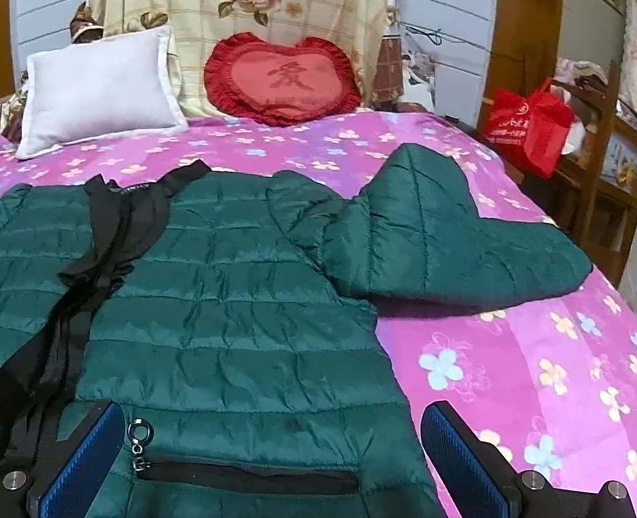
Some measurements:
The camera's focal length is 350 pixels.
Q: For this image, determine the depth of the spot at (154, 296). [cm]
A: About 23.7 centimetres.
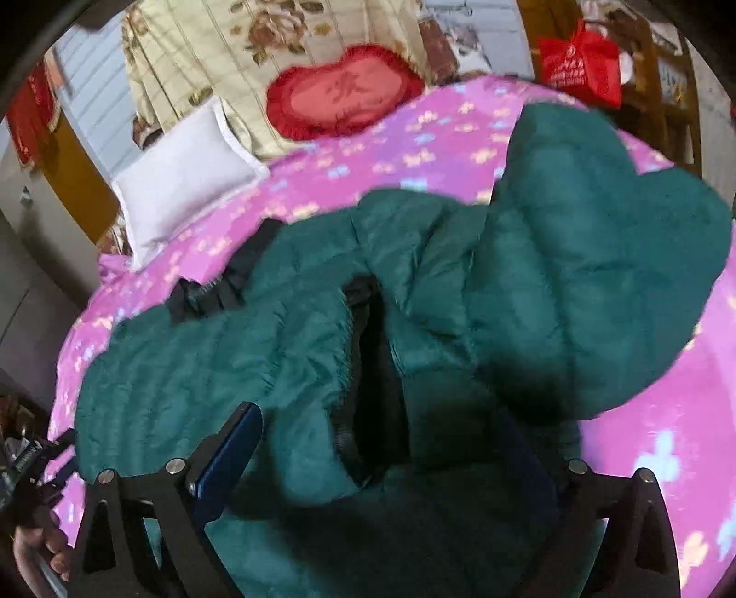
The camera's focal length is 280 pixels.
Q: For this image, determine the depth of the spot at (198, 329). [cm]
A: About 17.8 centimetres.
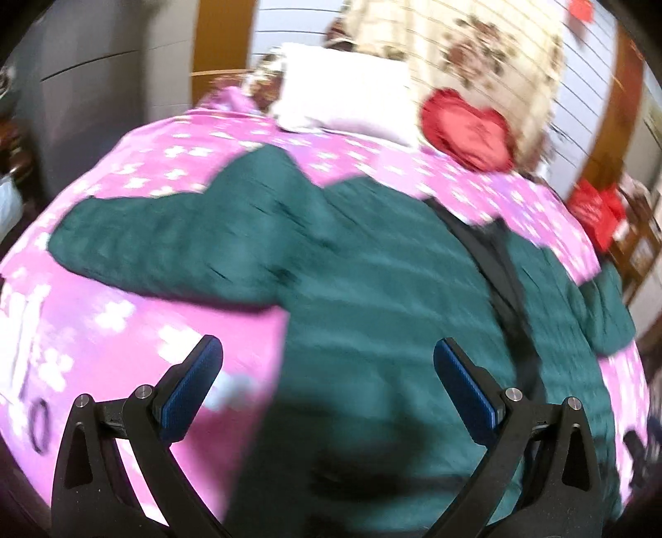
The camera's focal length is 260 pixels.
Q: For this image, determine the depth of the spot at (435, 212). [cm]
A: About 32.8 centimetres.
